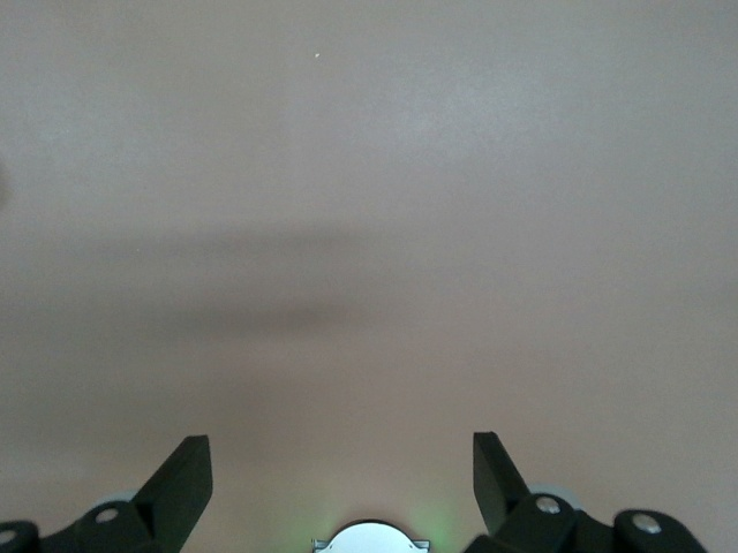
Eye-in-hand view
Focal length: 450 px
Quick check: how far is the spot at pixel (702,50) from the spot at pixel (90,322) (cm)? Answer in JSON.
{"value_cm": 86.0}

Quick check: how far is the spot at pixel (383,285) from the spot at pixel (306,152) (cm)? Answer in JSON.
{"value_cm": 19.8}

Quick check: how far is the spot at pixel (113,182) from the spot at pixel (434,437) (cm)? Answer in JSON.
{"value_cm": 56.4}

